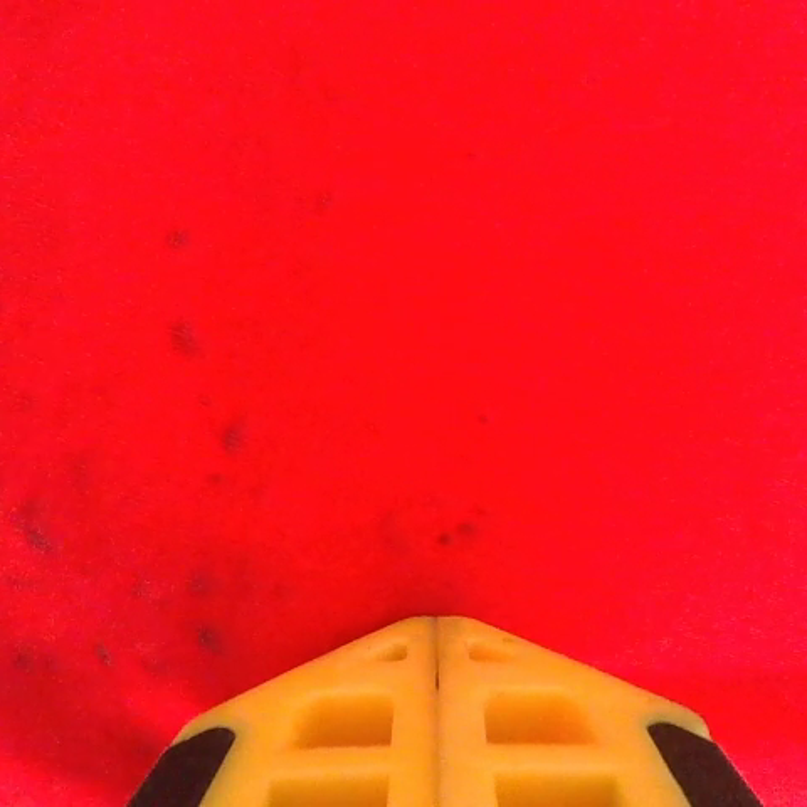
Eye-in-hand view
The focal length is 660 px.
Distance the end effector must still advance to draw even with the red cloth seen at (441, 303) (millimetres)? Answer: Approx. 9 millimetres
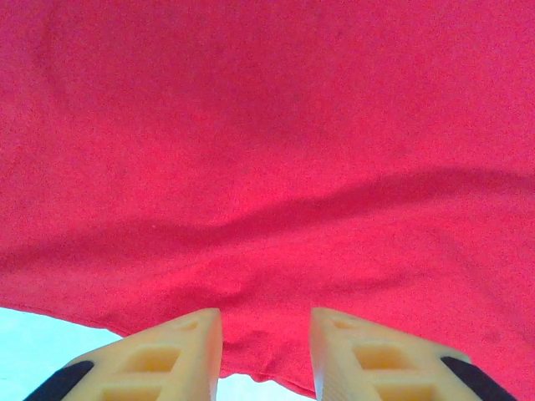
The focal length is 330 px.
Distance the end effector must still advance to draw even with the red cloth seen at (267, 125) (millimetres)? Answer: Approx. 90 millimetres
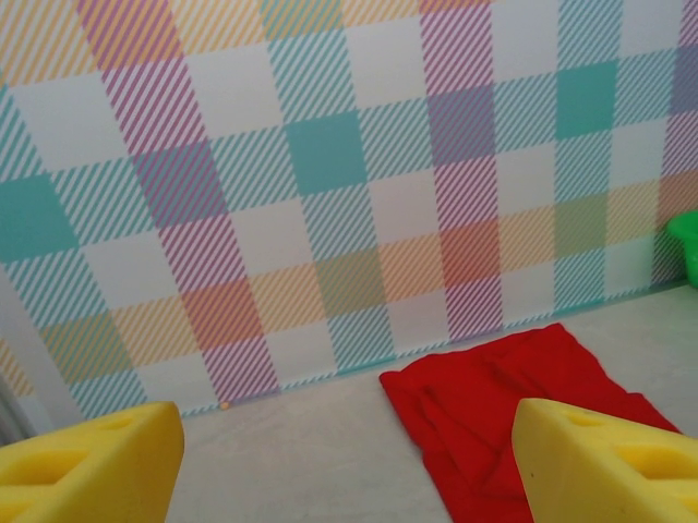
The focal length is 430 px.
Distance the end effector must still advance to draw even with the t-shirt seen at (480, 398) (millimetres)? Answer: Approx. 302 millimetres
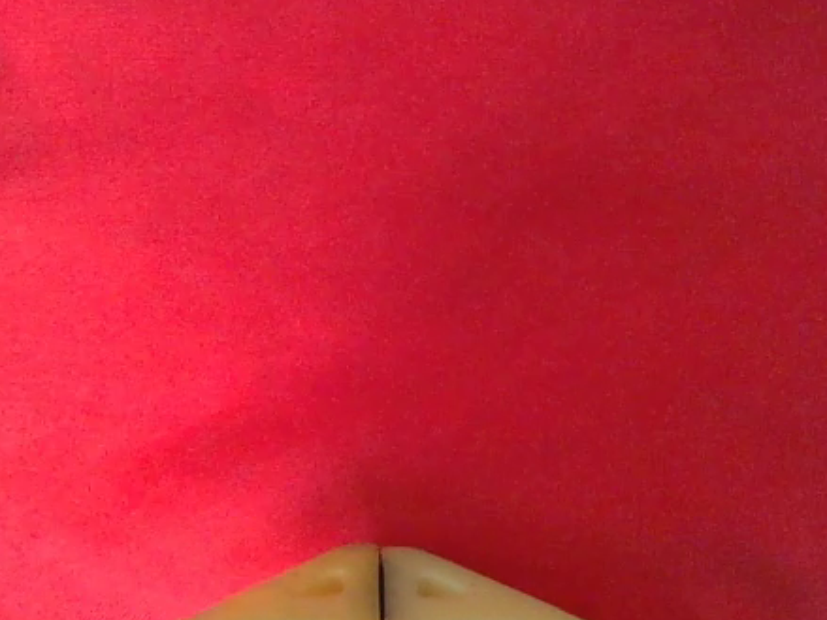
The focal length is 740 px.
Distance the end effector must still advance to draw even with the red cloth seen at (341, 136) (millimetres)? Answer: Approx. 16 millimetres
